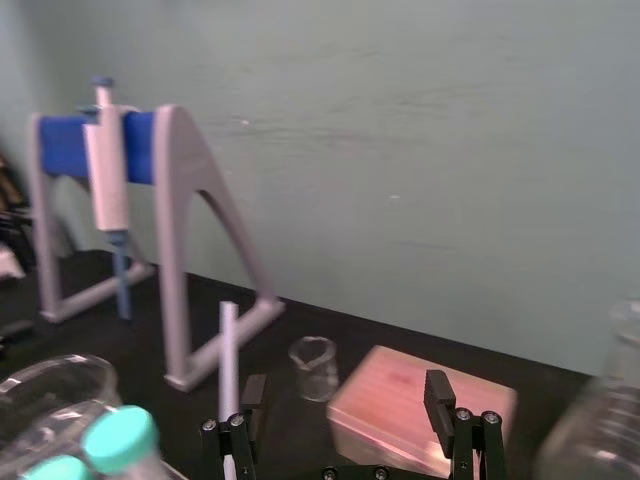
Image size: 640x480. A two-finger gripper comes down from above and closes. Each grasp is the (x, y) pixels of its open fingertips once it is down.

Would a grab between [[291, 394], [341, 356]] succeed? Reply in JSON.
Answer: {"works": true}

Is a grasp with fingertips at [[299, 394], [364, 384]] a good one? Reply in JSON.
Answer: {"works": false, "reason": "slips"}

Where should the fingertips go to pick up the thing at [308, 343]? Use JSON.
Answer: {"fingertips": [[285, 380], [346, 368]]}

